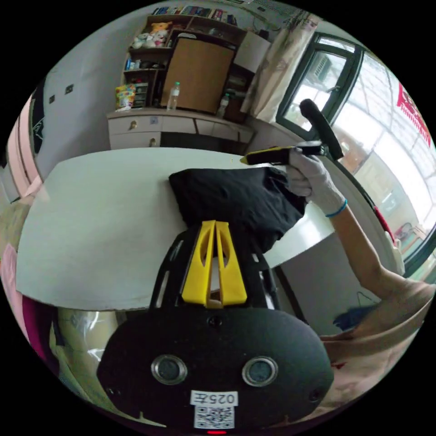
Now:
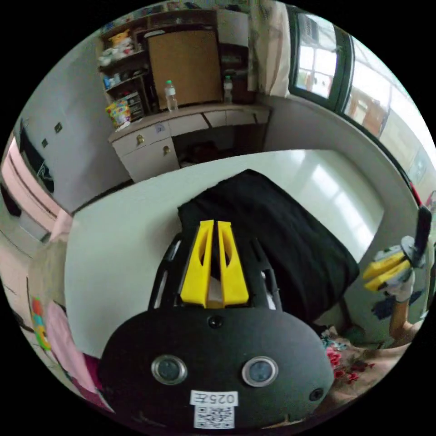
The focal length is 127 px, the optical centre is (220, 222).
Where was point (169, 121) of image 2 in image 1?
[164, 117]
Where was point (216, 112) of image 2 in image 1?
[206, 121]
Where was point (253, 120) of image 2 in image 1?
[236, 138]
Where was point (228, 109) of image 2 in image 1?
[217, 121]
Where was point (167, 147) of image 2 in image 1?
[154, 140]
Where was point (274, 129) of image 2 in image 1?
[253, 150]
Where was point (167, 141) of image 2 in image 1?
[156, 134]
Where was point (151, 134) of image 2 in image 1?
[144, 123]
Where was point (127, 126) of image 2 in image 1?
[127, 109]
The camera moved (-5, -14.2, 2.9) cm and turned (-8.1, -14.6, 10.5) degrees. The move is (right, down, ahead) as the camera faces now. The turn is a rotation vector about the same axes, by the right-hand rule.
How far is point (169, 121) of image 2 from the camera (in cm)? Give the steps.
Same point in image 1: (164, 117)
Lens distortion: too large to triangulate
Depth ≈ 81.9 cm
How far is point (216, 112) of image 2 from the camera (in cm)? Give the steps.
Same point in image 1: (206, 121)
Lens distortion: too large to triangulate
Depth ≈ 89.3 cm
